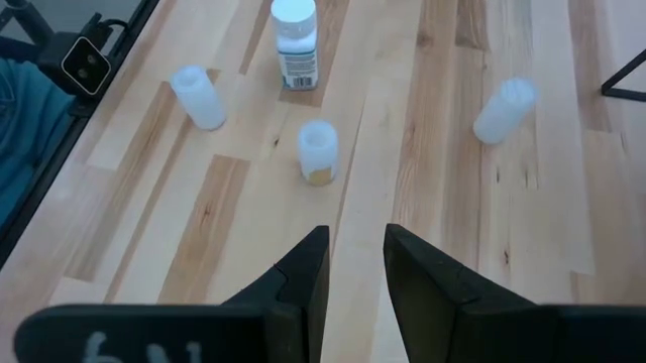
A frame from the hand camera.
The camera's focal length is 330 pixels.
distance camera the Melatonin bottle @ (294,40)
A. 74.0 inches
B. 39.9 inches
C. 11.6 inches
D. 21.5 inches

C.

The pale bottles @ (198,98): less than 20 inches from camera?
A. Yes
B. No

A.

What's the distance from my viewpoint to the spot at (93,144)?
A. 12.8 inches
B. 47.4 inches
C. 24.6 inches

A.

